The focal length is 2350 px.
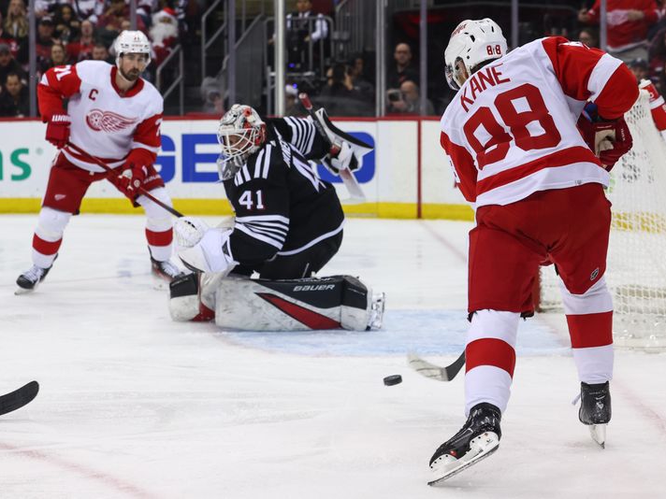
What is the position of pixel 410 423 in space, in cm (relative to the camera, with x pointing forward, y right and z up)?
(550, 18, -41)

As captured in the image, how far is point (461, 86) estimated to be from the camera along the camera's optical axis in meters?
4.92

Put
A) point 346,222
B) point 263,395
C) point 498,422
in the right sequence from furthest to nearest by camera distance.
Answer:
point 346,222, point 263,395, point 498,422

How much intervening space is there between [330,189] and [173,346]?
1.04 metres

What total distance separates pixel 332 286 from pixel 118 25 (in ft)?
31.2

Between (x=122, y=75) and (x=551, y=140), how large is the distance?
5584mm

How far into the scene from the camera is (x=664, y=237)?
7687mm

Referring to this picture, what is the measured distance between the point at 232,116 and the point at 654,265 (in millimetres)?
1460

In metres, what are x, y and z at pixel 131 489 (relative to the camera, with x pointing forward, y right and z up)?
(4.46, -0.38, -0.45)

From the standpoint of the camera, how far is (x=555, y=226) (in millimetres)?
4627

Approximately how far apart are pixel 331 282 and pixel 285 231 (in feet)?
1.13

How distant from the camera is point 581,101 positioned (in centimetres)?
477

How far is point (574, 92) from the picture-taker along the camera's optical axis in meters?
4.68

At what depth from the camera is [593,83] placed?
4.56 m

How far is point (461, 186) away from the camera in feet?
16.9

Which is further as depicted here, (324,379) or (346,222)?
(346,222)

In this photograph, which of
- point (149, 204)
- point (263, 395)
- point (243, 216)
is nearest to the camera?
point (263, 395)

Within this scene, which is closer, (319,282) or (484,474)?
(484,474)

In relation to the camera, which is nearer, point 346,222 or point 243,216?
point 243,216

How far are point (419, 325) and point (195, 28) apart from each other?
930 cm

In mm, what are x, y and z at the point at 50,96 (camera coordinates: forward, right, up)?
(9974, -1195, 648)

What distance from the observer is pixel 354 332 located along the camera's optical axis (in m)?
7.85

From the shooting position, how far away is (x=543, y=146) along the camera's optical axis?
4.65 meters
